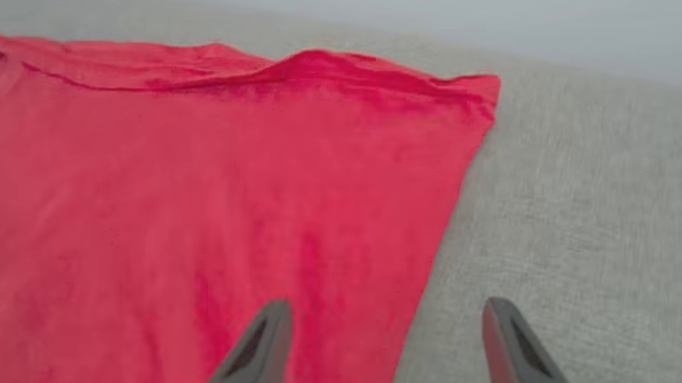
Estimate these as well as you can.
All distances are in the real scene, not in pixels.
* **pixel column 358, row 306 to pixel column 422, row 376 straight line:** 4.1 cm
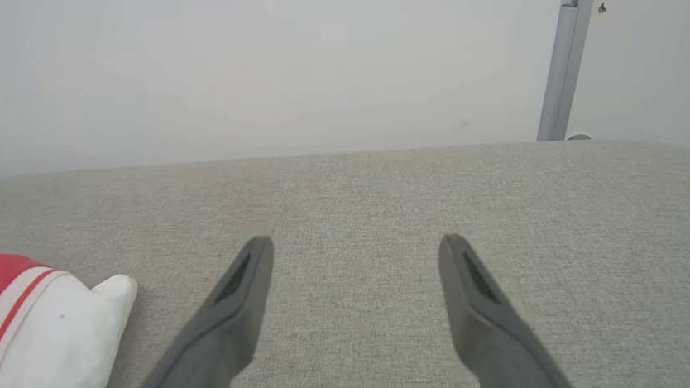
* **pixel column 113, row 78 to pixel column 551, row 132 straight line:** 62.3 cm
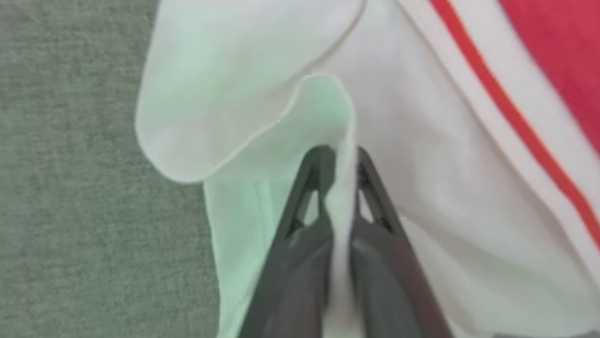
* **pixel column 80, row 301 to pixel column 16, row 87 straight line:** 5.1 cm
